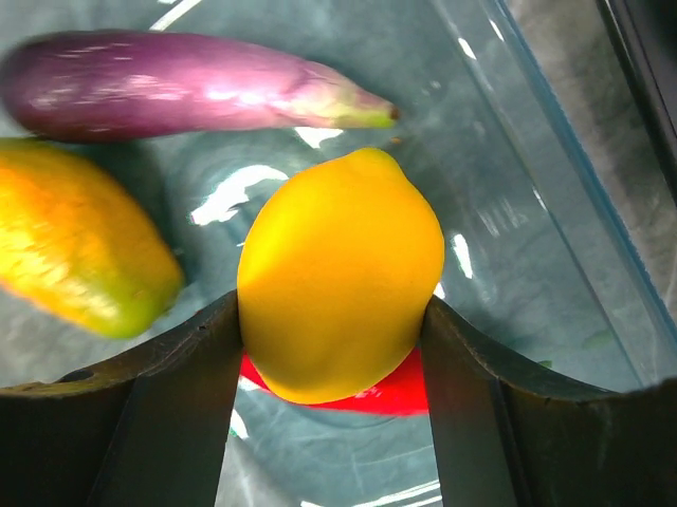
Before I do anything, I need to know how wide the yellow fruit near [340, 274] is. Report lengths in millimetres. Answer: Something like 70 mm.
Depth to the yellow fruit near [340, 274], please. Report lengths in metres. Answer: Around 0.116 m.
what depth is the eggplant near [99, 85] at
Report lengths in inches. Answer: Approximately 6.3 in.
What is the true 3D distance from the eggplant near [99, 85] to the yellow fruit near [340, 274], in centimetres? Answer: I'd say 12.5 cm.
